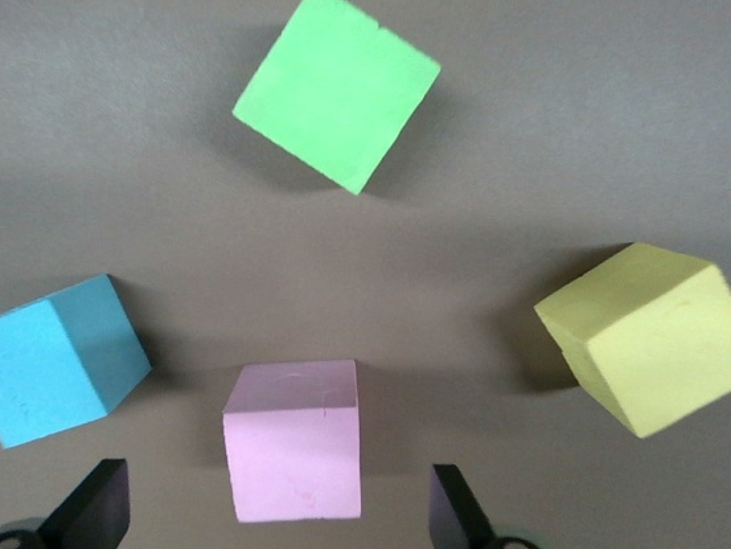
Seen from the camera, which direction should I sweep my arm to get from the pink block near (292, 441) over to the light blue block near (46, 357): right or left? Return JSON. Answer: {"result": "left"}
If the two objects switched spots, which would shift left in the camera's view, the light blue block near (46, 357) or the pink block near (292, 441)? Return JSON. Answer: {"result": "the pink block"}
